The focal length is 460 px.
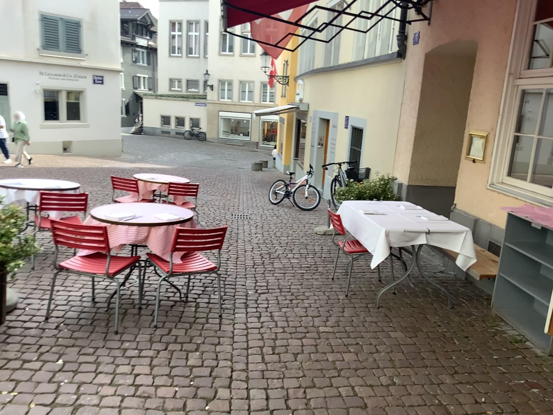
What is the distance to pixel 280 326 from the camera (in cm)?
356

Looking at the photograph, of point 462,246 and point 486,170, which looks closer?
point 462,246

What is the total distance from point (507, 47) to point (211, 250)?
131 inches

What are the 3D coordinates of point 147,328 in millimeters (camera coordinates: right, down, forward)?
(-928, 896, 3396)

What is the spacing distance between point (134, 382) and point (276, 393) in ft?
2.68

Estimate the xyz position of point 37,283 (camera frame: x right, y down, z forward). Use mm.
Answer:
(-2091, 670, 4070)

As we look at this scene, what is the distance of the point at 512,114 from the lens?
4359 millimetres

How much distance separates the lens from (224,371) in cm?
282

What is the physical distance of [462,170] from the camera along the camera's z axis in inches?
187

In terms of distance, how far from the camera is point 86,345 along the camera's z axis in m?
3.05

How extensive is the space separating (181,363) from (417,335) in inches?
70.4

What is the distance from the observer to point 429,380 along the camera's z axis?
282cm

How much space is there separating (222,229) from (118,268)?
0.79 metres

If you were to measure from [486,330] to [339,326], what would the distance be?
1147mm

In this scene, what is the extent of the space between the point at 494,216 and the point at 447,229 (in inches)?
33.0

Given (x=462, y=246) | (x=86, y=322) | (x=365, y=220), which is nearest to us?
(x=86, y=322)

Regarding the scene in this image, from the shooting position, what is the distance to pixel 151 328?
134 inches

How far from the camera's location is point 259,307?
155 inches

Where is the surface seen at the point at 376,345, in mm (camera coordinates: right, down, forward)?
(745, 990, 3285)

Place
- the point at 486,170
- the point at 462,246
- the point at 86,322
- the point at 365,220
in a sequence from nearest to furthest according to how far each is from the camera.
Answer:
the point at 86,322 → the point at 462,246 → the point at 365,220 → the point at 486,170

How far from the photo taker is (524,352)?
320 centimetres

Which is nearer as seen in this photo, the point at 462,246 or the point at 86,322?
the point at 86,322

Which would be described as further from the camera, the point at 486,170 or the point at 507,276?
the point at 486,170
